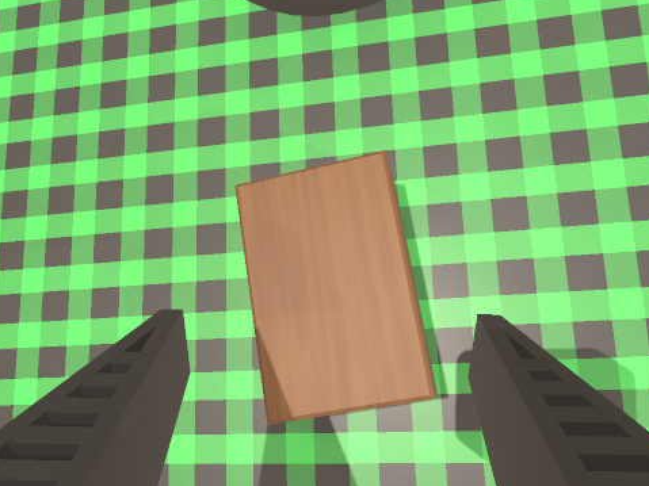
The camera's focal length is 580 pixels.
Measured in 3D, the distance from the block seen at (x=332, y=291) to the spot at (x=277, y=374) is 2.6 centimetres.
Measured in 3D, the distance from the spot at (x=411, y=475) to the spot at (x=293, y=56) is 14.2 centimetres.
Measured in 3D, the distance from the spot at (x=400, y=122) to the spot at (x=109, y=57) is 11.4 centimetres.
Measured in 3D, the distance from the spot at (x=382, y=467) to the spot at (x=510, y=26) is 14.4 centimetres.
